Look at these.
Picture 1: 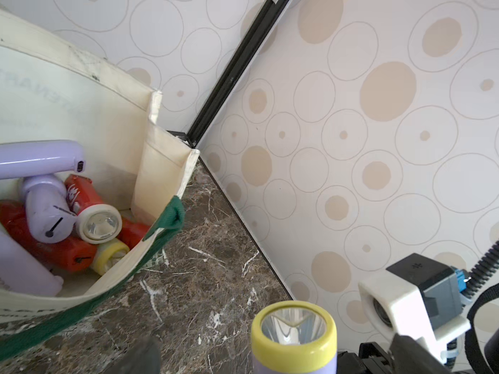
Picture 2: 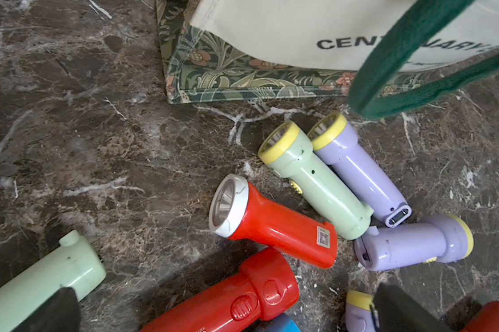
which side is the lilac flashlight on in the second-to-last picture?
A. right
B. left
B. left
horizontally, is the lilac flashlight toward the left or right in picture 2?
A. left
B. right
B. right
